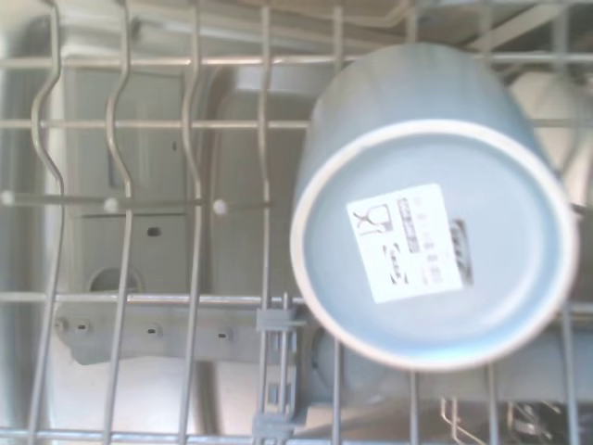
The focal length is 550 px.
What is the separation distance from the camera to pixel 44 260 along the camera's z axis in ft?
1.292

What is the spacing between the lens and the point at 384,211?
0.512 feet

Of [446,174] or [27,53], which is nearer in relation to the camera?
[446,174]

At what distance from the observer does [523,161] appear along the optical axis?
14.0cm

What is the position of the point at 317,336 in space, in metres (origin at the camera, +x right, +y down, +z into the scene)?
(0.006, 0.049, 0.249)

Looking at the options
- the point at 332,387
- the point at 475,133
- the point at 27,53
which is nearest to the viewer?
the point at 475,133

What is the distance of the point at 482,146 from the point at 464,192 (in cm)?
1.4

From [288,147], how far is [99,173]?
0.147 m

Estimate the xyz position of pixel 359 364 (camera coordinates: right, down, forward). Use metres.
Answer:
(0.024, 0.061, 0.245)

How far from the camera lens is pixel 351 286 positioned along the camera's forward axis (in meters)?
0.164

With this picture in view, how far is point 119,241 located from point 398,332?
0.262 m

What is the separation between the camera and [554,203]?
0.467ft

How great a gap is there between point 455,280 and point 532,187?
0.034m

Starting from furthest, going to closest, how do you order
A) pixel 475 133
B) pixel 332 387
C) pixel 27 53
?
pixel 27 53
pixel 332 387
pixel 475 133

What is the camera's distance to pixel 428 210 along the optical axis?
155 millimetres

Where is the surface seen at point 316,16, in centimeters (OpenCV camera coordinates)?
(1.0, -17.4, 46.3)

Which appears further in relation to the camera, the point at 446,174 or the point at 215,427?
the point at 215,427

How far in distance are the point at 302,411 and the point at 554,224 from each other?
0.147 metres

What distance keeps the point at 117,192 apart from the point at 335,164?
0.270 meters

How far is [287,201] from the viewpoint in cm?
45.2

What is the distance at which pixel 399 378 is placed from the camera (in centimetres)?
24.3

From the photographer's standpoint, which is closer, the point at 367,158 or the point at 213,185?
the point at 367,158

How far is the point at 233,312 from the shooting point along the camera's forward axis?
27.3 cm
